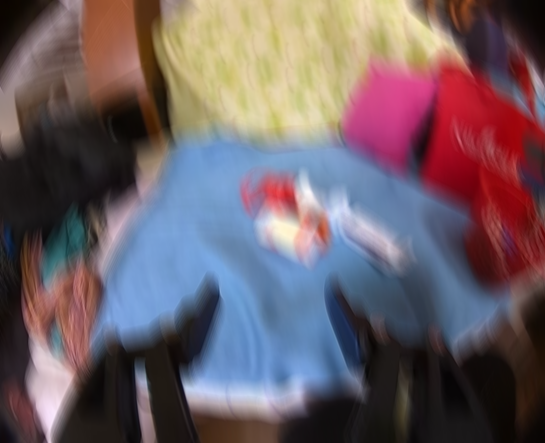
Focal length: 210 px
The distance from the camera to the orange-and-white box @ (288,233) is 27.1 centimeters.
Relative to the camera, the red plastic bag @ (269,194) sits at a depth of 39.5 centimeters.
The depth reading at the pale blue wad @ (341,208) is 29.8 centimeters.
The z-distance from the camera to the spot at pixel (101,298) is 28.4 centimeters.
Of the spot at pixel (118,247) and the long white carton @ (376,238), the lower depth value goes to the long white carton @ (376,238).
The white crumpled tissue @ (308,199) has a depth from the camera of 34.4 centimeters.
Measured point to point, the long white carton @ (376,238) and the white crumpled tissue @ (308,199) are 13.0 centimeters apart.
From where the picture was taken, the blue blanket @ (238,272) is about 30.6 centimeters away.
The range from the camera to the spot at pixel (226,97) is 82.6 centimeters.
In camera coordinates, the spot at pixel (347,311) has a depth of 8.2 centimeters.
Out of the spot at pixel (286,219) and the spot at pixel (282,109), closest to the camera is the spot at pixel (286,219).
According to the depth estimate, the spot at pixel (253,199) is 44.6 centimeters from the camera.
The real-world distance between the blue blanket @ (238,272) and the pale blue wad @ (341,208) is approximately 18.2 centimeters.
